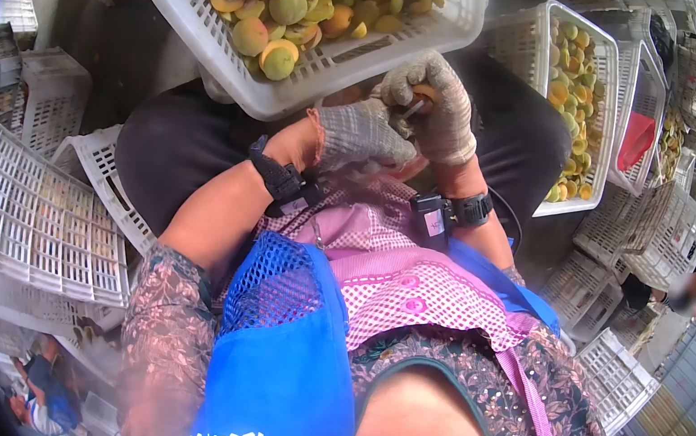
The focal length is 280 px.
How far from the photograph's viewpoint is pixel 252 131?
322 millimetres

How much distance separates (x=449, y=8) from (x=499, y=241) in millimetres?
358

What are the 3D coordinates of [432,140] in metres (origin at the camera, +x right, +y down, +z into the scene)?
(0.089, -0.081, 0.274)

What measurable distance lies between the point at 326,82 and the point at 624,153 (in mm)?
899

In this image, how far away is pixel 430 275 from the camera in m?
0.207

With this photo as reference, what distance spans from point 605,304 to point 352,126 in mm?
1526

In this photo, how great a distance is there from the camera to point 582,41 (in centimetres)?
40.6

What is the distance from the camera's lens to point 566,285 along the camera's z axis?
100.1 centimetres

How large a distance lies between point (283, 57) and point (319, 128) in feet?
0.545

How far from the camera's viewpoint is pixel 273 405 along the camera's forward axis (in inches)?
5.44

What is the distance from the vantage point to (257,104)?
0.319 meters

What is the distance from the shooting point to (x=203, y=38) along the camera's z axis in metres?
0.224

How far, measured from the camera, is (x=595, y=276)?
34.02 inches

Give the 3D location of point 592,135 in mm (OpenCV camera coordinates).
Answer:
(708, -229, 542)

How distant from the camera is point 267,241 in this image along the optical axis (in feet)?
0.822

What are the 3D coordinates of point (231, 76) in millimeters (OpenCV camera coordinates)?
(-144, -167, 282)
